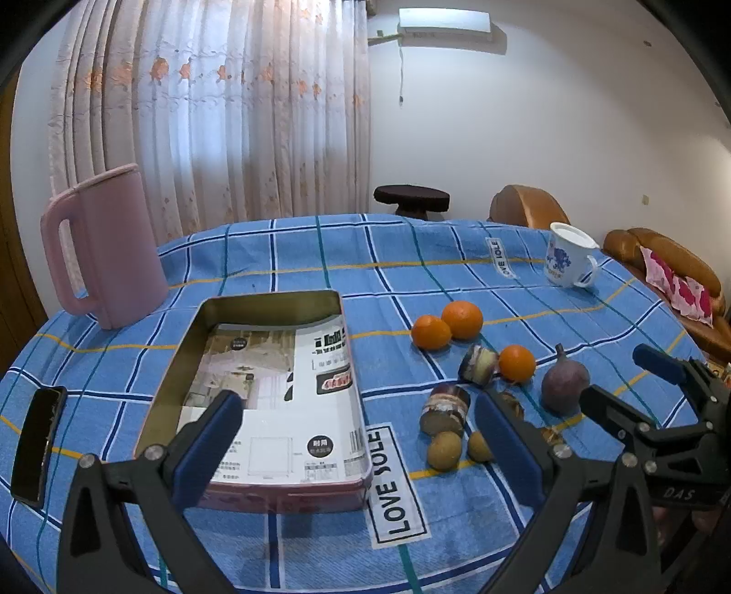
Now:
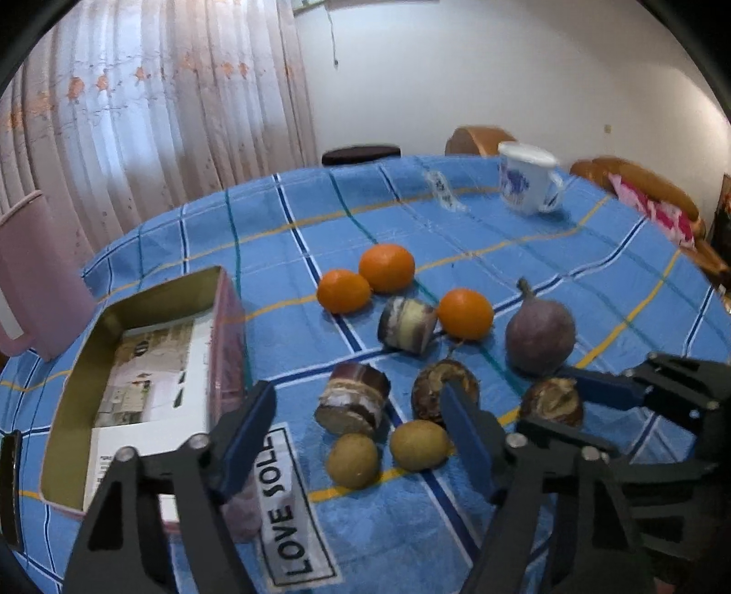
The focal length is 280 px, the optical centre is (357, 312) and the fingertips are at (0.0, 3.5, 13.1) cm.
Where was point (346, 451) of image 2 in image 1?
[445, 442]
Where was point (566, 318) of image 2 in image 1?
[585, 375]
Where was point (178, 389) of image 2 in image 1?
[287, 386]
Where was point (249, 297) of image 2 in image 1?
[347, 321]
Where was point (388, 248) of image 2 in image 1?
[464, 304]
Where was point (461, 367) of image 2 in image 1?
[514, 398]
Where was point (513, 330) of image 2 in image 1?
[549, 379]
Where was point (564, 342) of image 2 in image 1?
[581, 392]
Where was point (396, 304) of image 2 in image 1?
[476, 349]
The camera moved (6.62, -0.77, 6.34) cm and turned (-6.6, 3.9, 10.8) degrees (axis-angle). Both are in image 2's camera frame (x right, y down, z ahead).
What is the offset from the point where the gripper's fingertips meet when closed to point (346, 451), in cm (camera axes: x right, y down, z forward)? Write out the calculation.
Match in image 1: (445, 442)
Lens distortion: too large to triangulate
Depth by eye ≈ 11.6 cm
Right of the camera ≈ -0.5 cm
Down from the camera ≈ 6.3 cm
From the fingertips = (right, down, depth) − fingertips = (-0.5, 6.3, 11.6) − (0.0, 3.5, 13.1) = (-0.5, 2.8, -1.5) cm
Would closing now pinch that exact spot? no
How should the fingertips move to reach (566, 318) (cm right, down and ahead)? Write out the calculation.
Match in image 1: (585, 375)
Lens distortion: too large to triangulate
Depth by eye ≈ 13.2 cm
Right of the camera ≈ 12.4 cm
Down from the camera ≈ 0.4 cm
From the fingertips = (right, down, depth) − fingertips = (12.4, 0.4, 13.2) − (0.0, 3.5, 13.1) = (12.4, -3.1, 0.1) cm
Would closing now pinch that exact spot? no
